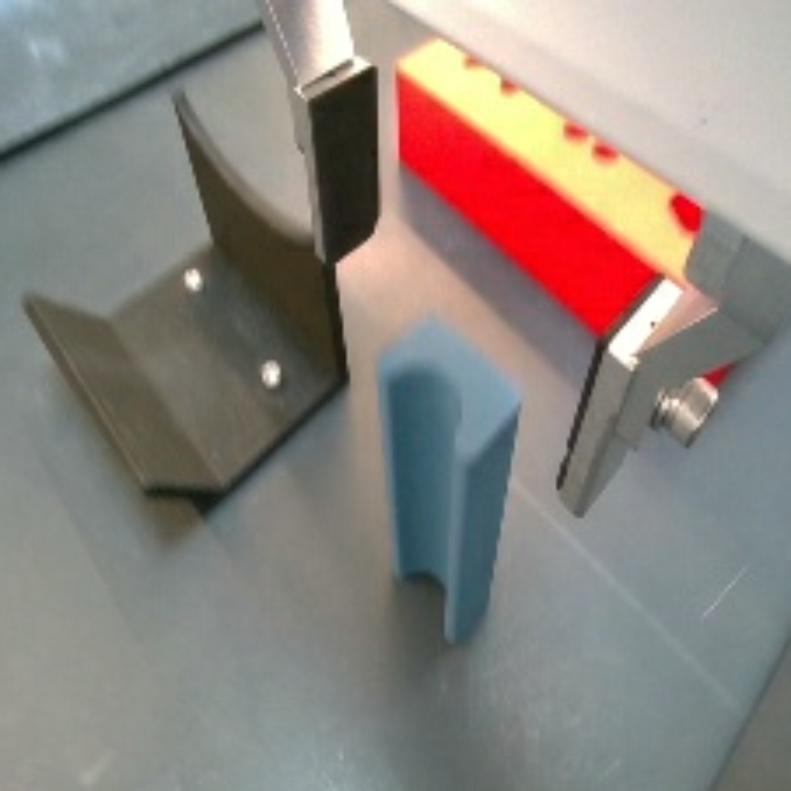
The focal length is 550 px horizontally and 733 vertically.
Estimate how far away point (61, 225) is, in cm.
34.8
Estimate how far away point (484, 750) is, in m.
0.21
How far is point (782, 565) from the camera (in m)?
0.24
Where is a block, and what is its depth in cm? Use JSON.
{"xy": [446, 414], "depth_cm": 16.8}
